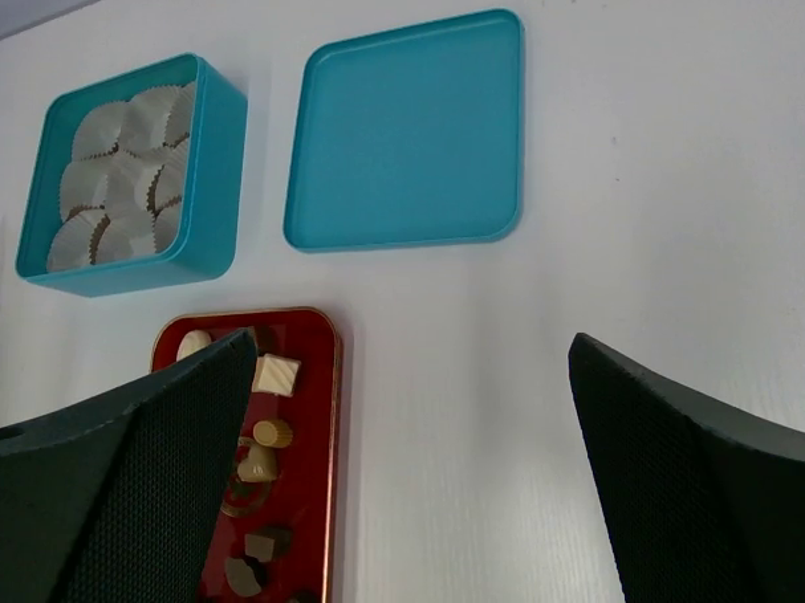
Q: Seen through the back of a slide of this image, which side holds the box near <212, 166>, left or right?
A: right
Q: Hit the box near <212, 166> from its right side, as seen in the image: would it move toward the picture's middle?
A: no
